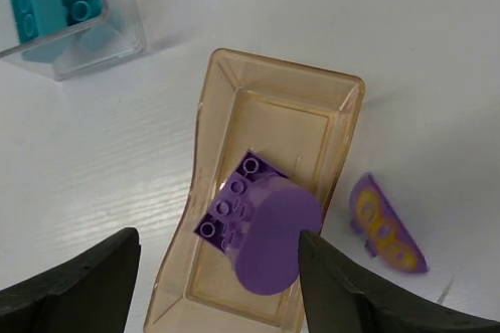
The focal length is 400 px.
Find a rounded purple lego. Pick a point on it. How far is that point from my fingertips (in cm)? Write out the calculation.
Where the fingertips would meet: at (216, 239), depth ≈ 14.9 cm
Rounded purple lego: at (276, 236), depth ≈ 20.1 cm
Ahead = object depth - fingertip depth = 20.1 - 14.9 = 5.2 cm
Right of the fingertips ≈ 2.8 cm
Down from the fingertips ≈ 0.6 cm
Distance = sqrt(ahead^2 + right^2 + down^2) = sqrt(5.2^2 + 2.8^2 + 0.6^2) = 5.9 cm
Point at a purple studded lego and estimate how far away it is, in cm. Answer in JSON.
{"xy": [228, 213], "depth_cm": 22.9}
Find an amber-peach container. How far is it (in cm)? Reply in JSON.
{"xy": [204, 151], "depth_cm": 23.9}
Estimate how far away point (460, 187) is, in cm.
24.6
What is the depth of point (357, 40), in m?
0.26
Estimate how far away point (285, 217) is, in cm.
20.0
